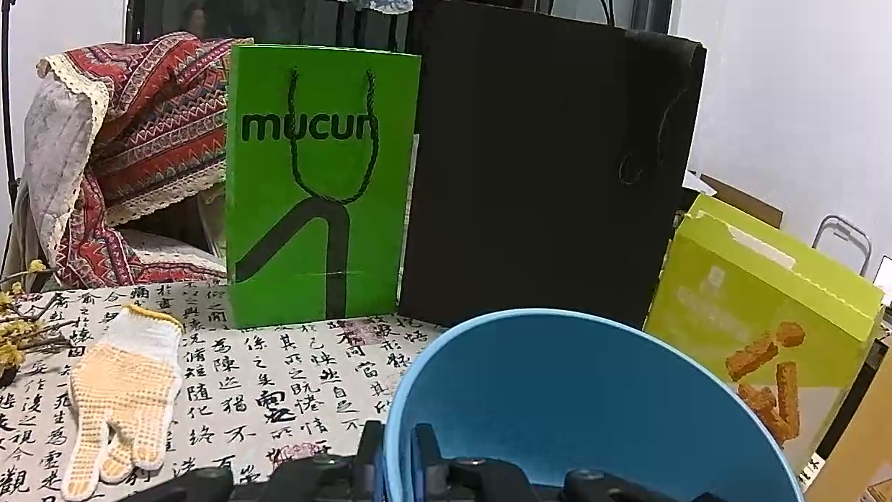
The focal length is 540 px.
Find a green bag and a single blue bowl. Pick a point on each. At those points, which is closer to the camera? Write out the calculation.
Green bag: pixel (318, 182), depth ≈ 50.2 cm
Single blue bowl: pixel (591, 399), depth ≈ 21.2 cm
Depths: 21.2 < 50.2
Closer: single blue bowl
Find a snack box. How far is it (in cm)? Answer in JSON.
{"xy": [758, 313], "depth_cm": 39.6}
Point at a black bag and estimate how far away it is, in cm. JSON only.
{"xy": [549, 168], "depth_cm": 48.9}
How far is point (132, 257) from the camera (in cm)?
86.5
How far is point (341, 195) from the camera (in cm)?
51.7
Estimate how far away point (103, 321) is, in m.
0.519
